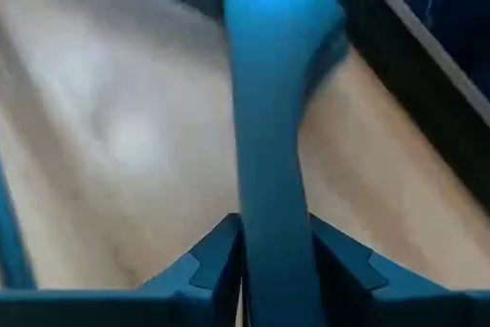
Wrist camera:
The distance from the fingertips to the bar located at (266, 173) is 1.2 inches.
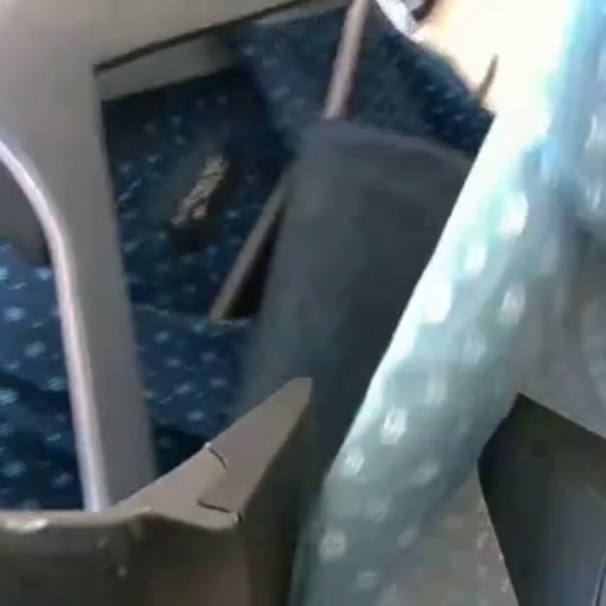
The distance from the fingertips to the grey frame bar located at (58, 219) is 5.1 inches.
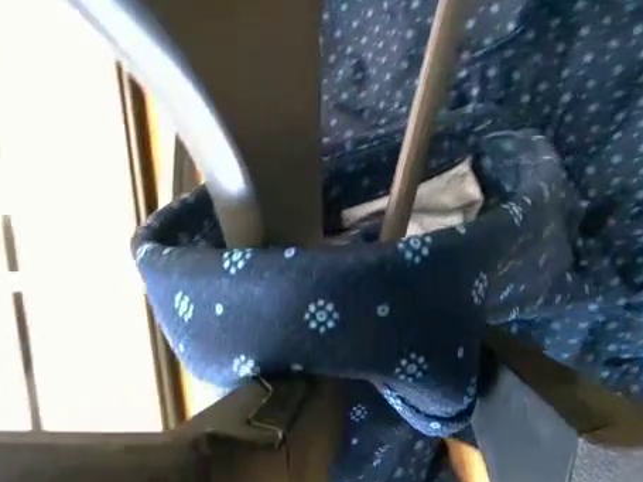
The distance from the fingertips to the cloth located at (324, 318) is 1.6 inches.
